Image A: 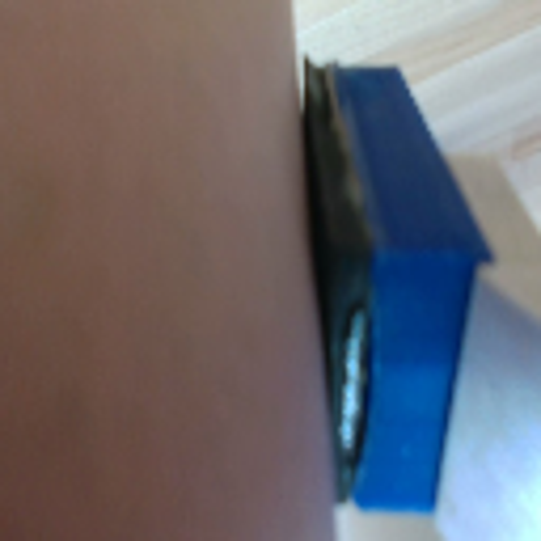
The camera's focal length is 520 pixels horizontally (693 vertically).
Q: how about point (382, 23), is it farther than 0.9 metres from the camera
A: no
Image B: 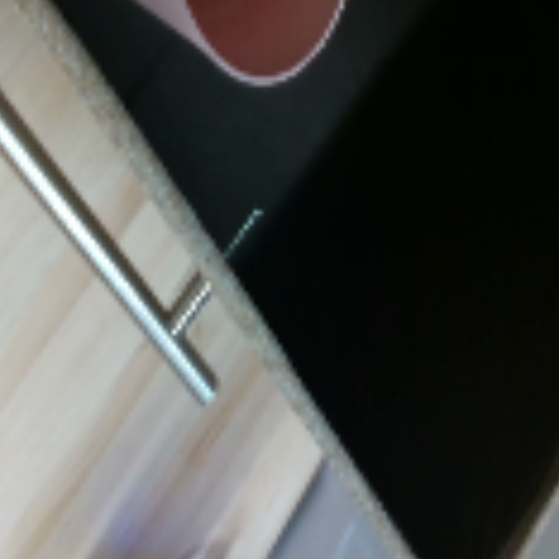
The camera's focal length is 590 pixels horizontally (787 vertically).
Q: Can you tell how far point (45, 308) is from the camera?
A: 0.558 metres
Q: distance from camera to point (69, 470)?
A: 0.605 metres
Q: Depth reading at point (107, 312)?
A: 0.587 metres
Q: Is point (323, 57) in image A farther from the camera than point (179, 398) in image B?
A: no
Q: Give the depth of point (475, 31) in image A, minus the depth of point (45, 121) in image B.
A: -0.114 metres
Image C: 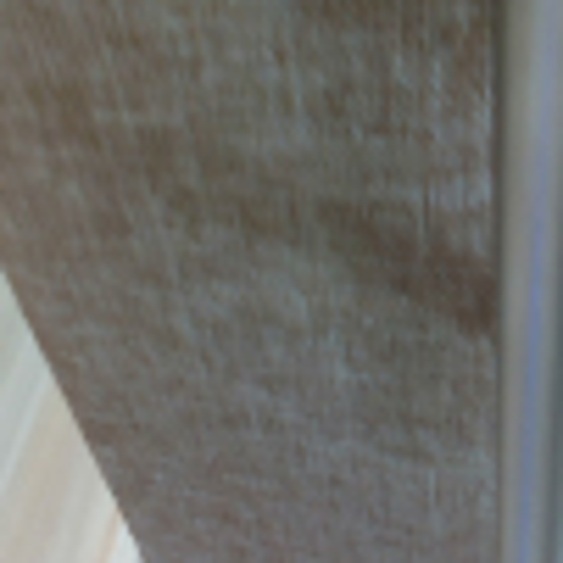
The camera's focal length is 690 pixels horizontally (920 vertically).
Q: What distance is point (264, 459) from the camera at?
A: 0.137 metres
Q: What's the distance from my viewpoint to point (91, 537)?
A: 0.547 metres
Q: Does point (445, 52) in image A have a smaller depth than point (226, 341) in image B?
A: yes
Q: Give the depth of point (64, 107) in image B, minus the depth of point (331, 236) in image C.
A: 0.416 metres
